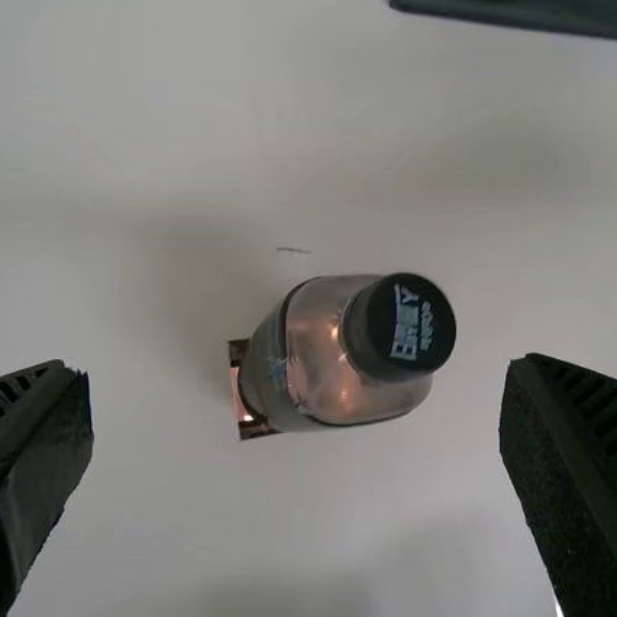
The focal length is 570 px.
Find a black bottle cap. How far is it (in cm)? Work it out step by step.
Pixel: (400, 326)
Edges: (343, 327), (455, 327)
Size in pixels = 455 - 343 = 112 px
True size ≈ 4.1 cm
Depth = focal length · true size / size in pixels = 570 · 4.1 / 112 = 20.9 cm
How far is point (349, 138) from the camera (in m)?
0.408
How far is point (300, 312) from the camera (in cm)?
23.5
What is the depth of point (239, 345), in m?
0.347
